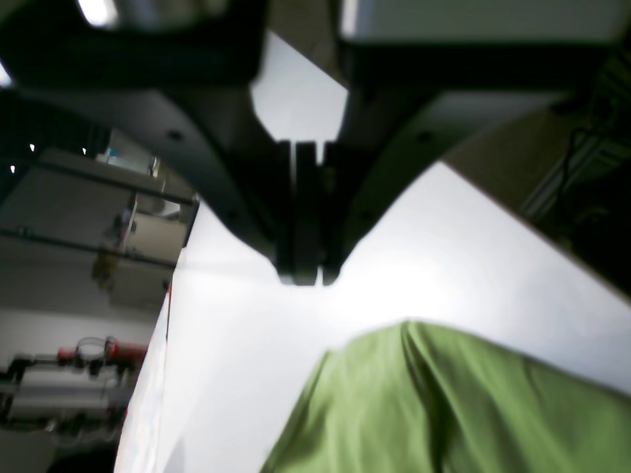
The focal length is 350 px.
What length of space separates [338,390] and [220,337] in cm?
31.6

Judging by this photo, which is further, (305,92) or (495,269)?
(305,92)

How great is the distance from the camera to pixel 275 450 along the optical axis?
27.1cm

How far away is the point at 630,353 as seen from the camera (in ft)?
0.380

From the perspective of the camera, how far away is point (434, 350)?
0.172m

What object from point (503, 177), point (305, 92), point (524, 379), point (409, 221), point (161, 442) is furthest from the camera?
point (503, 177)

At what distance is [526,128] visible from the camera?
99.5 cm

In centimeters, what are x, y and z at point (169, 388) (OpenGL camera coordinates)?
(-32.0, -33.4, -76.2)

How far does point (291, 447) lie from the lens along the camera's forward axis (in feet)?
0.863

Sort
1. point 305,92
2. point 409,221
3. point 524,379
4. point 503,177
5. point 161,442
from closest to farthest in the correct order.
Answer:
1. point 524,379
2. point 409,221
3. point 305,92
4. point 161,442
5. point 503,177

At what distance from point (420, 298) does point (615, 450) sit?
0.095 m

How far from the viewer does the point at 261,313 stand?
0.388 metres

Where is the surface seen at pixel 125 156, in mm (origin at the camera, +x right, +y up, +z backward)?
(-2502, 1063, -4564)

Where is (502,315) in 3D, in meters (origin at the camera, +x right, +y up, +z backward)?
(0.078, -0.033, -0.154)

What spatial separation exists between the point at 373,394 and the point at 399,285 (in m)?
0.063

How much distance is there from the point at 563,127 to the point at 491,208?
94.9 cm

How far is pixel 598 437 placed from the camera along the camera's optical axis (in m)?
0.117

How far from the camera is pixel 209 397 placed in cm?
48.6

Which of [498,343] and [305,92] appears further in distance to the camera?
[305,92]

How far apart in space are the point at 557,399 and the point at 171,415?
72.2cm

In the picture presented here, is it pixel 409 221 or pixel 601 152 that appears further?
pixel 601 152

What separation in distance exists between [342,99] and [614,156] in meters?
0.673

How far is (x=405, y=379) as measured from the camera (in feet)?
0.590
